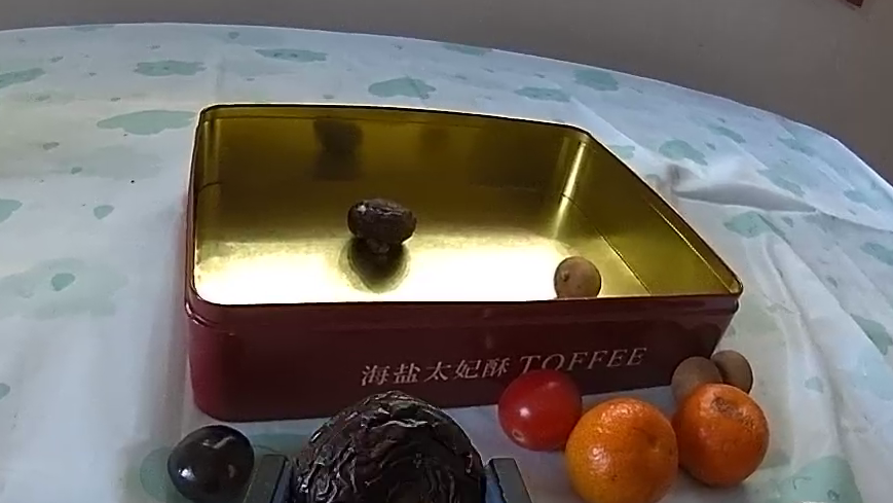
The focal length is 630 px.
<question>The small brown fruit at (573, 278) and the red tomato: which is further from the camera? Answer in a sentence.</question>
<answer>From the camera's viewpoint, the farther of the small brown fruit at (573, 278) and the red tomato is the small brown fruit.</answer>
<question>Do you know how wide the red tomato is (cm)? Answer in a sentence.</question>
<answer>The breadth of the red tomato is about 3.1 cm.</answer>
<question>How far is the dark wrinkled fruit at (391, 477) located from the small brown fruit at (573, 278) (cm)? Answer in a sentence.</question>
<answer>As the crow flies, the dark wrinkled fruit at (391, 477) to the small brown fruit at (573, 278) is 21.2 cm.</answer>
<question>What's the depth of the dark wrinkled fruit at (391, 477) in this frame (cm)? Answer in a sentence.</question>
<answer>The distance from the camera to the dark wrinkled fruit at (391, 477) is 10.6 cm.</answer>
